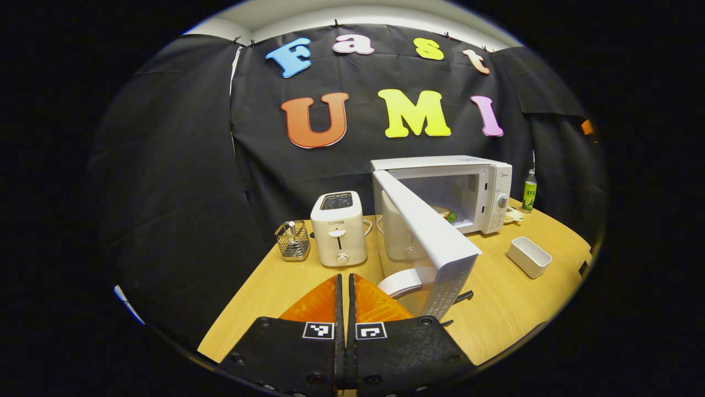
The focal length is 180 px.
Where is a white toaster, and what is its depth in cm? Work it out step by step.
Pixel: (336, 214)
Endpoints: (314, 232), (364, 226)
Apparent size = √((364 − 314)² + (232 − 226)²) = 50 px
Physical size ≈ 10.8 cm
Distance from the camera = focal length × physical size / apparent size = 180 × 10.8 / 50 = 38.9 cm
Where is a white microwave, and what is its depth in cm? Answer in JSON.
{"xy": [461, 183], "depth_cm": 47.9}
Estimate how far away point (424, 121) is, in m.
0.706
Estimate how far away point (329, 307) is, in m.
0.088
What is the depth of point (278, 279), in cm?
35.5
